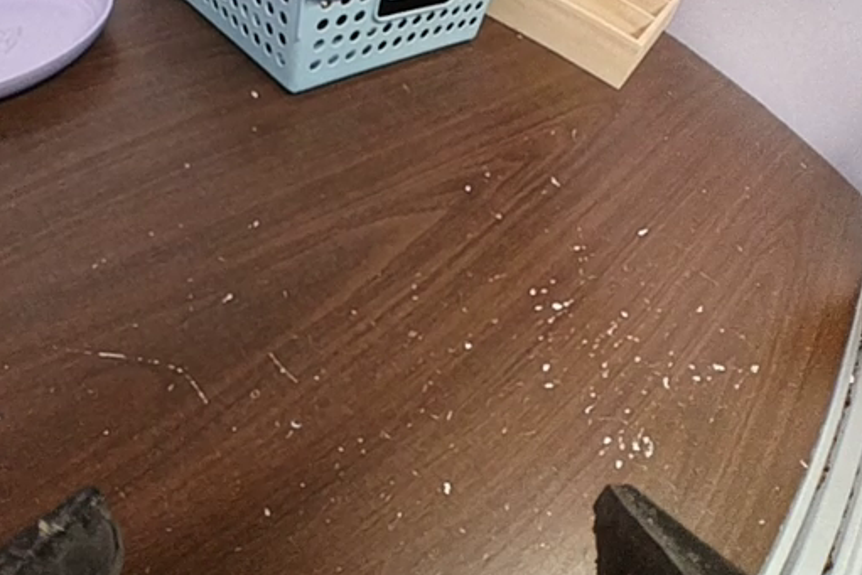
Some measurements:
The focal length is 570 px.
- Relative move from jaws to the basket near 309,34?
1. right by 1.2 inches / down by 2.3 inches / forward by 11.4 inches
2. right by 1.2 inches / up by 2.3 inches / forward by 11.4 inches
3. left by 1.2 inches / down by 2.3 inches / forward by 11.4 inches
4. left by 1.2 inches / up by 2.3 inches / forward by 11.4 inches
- 4
